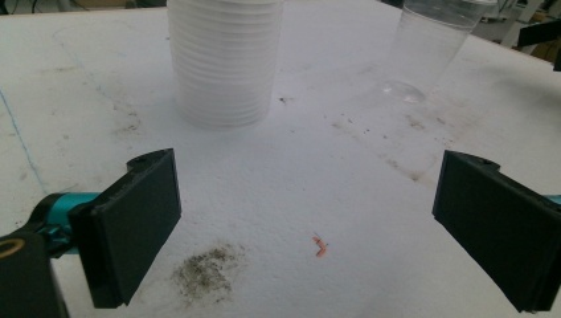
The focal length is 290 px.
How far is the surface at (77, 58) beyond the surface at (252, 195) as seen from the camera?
8 cm.
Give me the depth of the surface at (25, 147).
16 cm.
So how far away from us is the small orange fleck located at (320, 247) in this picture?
14 cm.
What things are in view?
Plastic cups, black gripper fingers, a marked white surface.
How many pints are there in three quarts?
There are six pints in three quarts.
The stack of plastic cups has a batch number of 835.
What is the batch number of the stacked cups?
The batch number of the stacked cups is 835.
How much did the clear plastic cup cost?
Can't tell from the photo.
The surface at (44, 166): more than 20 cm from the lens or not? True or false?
False.
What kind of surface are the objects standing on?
They are on a white, flat surface with dark smudges and stains.
